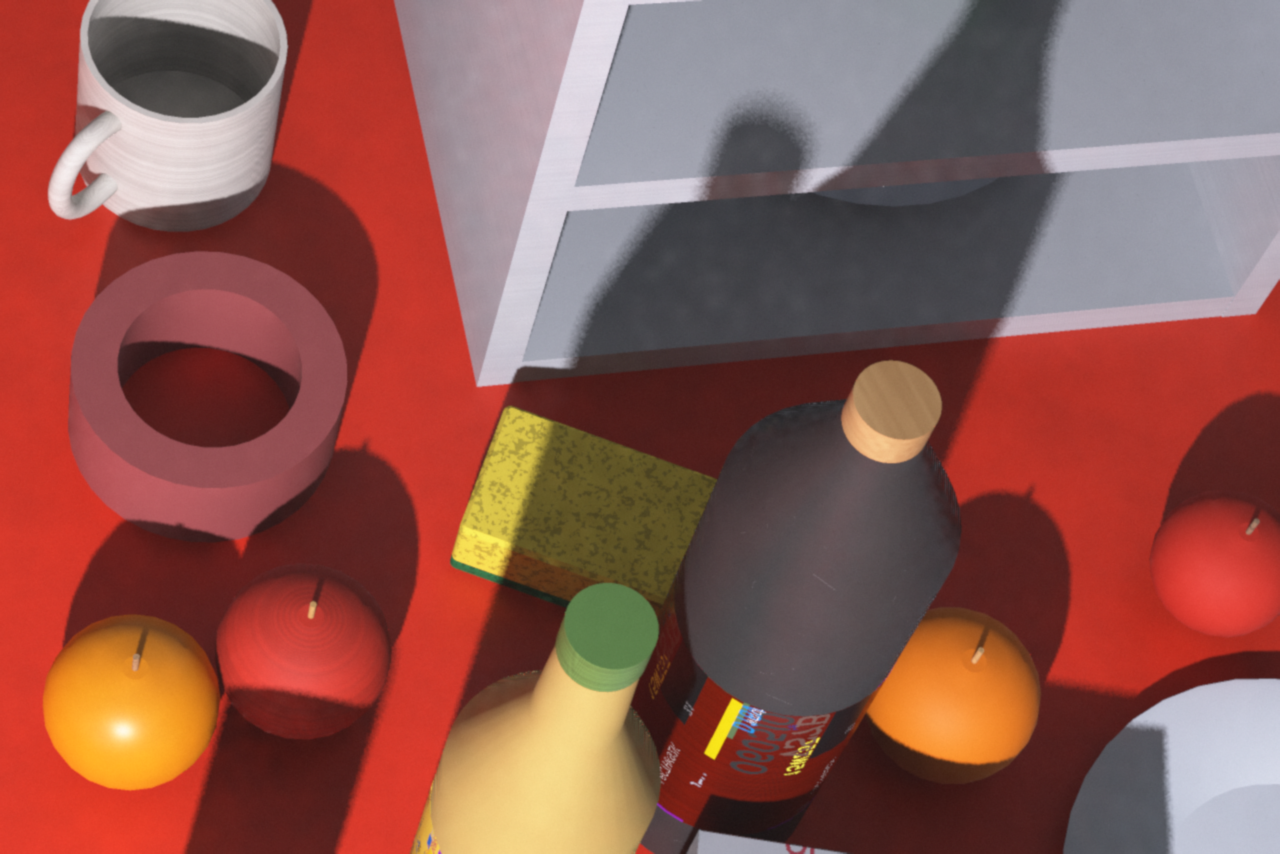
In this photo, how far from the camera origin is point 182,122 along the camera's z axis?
1.28 metres

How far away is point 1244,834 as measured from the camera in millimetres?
1303

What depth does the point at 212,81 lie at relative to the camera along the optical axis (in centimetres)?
139.5

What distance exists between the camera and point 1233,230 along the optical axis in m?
1.42

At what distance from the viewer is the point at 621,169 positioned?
1228mm

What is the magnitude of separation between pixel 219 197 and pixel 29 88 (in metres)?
0.11

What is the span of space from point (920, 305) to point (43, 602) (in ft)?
1.36

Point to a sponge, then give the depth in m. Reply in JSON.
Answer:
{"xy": [576, 513], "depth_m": 1.284}

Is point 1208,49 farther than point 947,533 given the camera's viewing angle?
Yes

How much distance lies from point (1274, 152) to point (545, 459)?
0.34 meters

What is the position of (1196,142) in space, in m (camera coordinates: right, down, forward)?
(0.234, -0.120, 1.292)

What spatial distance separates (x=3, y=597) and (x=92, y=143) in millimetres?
193

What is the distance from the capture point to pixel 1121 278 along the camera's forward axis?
141.8 centimetres

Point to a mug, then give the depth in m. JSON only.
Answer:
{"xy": [174, 80], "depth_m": 1.391}

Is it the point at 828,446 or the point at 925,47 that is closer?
the point at 828,446

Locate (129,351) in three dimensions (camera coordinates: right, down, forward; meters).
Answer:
(-0.215, -0.032, 1.294)

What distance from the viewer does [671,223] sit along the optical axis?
1387mm

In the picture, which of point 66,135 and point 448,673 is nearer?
point 448,673

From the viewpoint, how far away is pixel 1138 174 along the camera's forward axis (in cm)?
145.0
